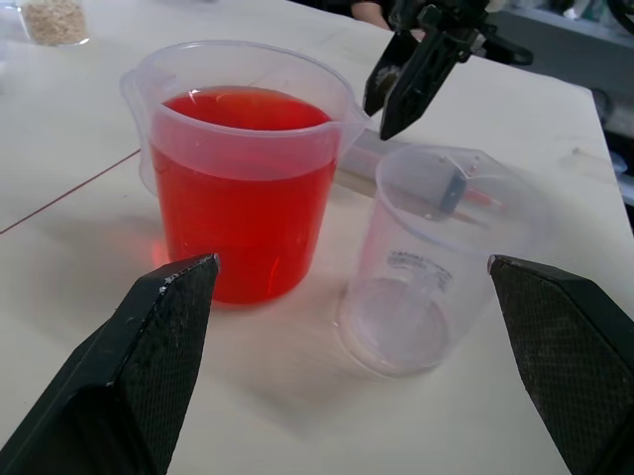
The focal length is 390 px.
Of the two, the spot at (89,34) and the spot at (214,183), the one nearest the camera is the spot at (214,183).
Of the two, the spot at (289,440) and the spot at (264,279), the one nearest the camera is the spot at (289,440).
Of the two, the spot at (542,336) and the spot at (365,334), the one nearest the camera is the spot at (542,336).
Measured from the camera, the spot at (266,306) is 0.209 metres away.
